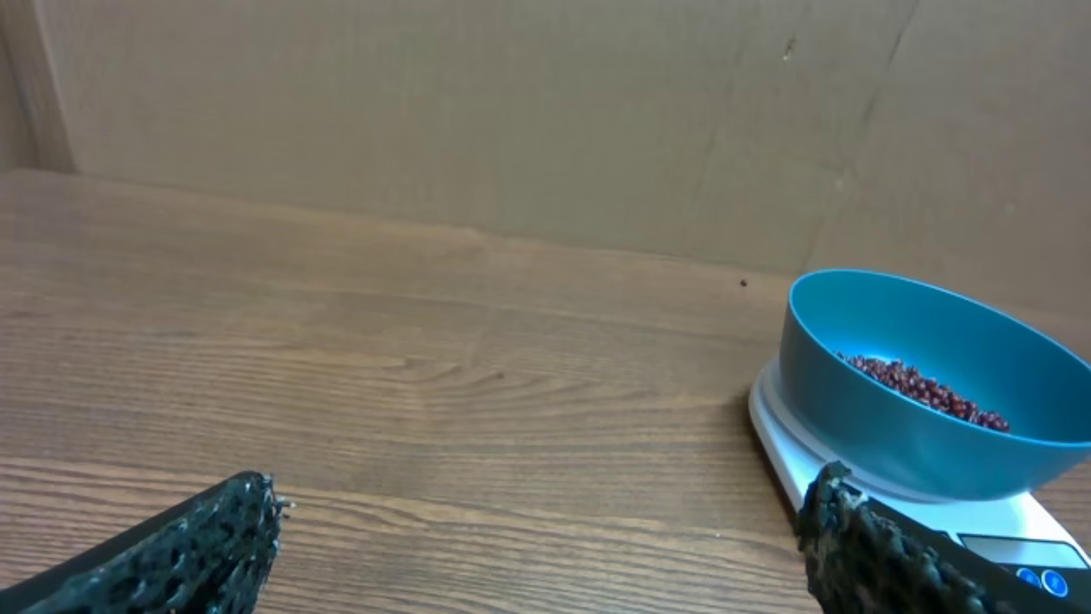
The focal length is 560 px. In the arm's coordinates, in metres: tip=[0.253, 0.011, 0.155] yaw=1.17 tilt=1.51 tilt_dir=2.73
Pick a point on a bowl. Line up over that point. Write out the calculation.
Bowl: at (921, 428)
Where the gripper would land: below the picture
Offset right in the picture ≈ 0.192 m
Offset up in the picture ≈ 0.132 m
Picture right, in the arm's axes = (cos(yaw), sin(yaw)) = (cos(1.17), sin(1.17)) = (0.390, 0.921)
Picture up, in the arm's axes = (-sin(yaw), cos(yaw)) = (-0.921, 0.390)
Move = offset right * picture right + offset up * picture up = 0.192 * (0.390, 0.921) + 0.132 * (-0.921, 0.390) = (-0.047, 0.228) m
Target = tip + move = (0.253, 0.011) + (-0.047, 0.228) = (0.206, 0.239) m
Distance to move = sqrt((-0.047)^2 + 0.228^2) = 0.233 m
Lined up before moving (within 0.02 m)? 0.233 >= 0.02, so no
